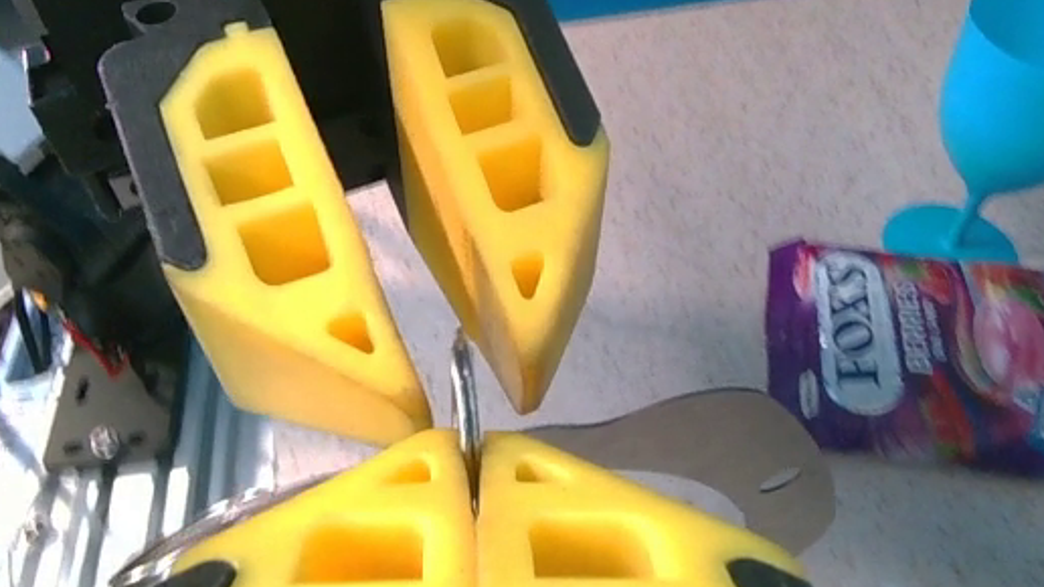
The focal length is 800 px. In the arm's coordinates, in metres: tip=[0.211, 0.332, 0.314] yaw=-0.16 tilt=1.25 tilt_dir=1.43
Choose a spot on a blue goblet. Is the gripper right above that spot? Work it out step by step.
Blue goblet: at (1010, 102)
Going straight down, the gripper lands: below the picture
Error right in the picture ≈ 0.234 m
Error up in the picture ≈ 0.235 m
Picture right, in the arm's axes = (cos(yaw), sin(yaw)) = (cos(-0.16), sin(-0.16)) = (0.987, -0.159)
Picture up, in the arm's axes = (-sin(yaw), cos(yaw)) = (0.159, 0.987)
Move = error right * picture right + error up * picture up = 0.234 * (0.987, -0.159) + 0.235 * (0.159, 0.987) = (0.268, 0.195) m
Target = tip + move = (0.211, 0.332) + (0.268, 0.195) = (0.479, 0.527) m
Distance to move = sqrt(0.268^2 + 0.195^2) = 0.331 m
Lined up (within 0.02 m)? 0.331 >= 0.02, so no
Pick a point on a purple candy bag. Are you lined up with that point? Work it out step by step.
Purple candy bag: at (949, 367)
Going straight down, the gripper lands: below the picture
Error right in the picture ≈ 0.223 m
Error up in the picture ≈ 0.171 m
Picture right, in the arm's axes = (cos(yaw), sin(yaw)) = (cos(-0.16), sin(-0.16)) = (0.987, -0.159)
Picture up, in the arm's axes = (-sin(yaw), cos(yaw)) = (0.159, 0.987)
Move = error right * picture right + error up * picture up = 0.223 * (0.987, -0.159) + 0.171 * (0.159, 0.987) = (0.247, 0.133) m
Target = tip + move = (0.211, 0.332) + (0.247, 0.133) = (0.458, 0.465) m
Distance to move = sqrt(0.247^2 + 0.133^2) = 0.281 m
Lined up (within 0.02 m)? 0.281 >= 0.02, so no
